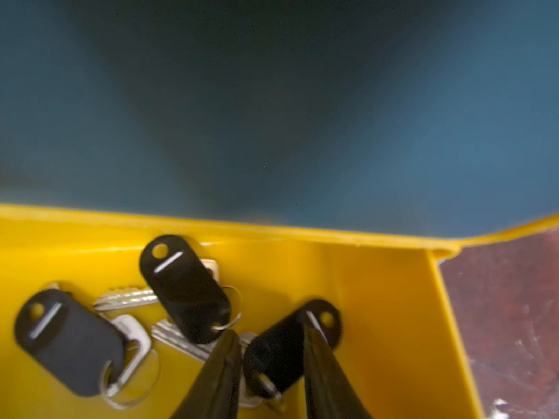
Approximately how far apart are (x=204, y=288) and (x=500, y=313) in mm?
161

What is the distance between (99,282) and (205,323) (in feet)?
0.17

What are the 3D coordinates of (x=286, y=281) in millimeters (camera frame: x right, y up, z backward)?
(3, -34, -118)

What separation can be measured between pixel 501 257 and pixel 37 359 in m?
0.24

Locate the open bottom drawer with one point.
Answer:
(390, 289)

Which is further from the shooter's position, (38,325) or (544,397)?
(544,397)

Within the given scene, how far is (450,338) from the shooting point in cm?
7.3

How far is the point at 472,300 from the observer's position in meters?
0.14

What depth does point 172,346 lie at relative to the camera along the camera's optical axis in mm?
98

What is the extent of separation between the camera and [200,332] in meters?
0.10

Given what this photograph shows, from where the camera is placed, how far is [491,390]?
11.9cm

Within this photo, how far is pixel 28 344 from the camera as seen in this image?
3.45 inches

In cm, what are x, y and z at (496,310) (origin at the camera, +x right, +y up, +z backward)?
(12.1, -5.3, -13.6)

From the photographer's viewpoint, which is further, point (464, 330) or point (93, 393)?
point (464, 330)

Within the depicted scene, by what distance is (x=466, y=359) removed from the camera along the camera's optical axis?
123mm

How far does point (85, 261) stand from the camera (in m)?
0.10

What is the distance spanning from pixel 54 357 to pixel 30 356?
0.036 feet
